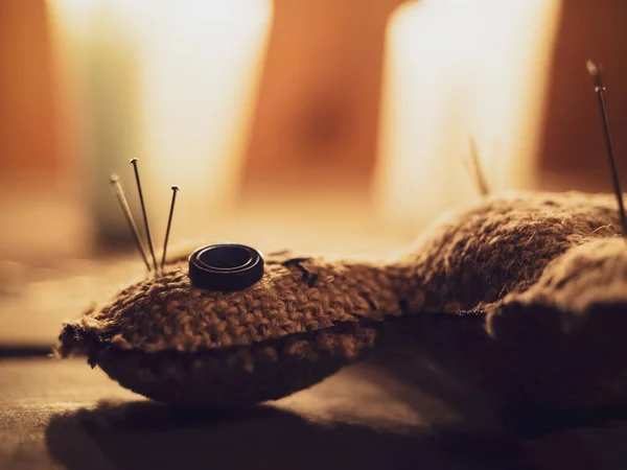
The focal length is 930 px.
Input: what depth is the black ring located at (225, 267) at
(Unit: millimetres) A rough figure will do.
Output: 187
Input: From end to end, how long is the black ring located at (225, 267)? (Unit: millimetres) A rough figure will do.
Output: 14
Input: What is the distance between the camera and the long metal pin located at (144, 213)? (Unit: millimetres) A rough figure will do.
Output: 192
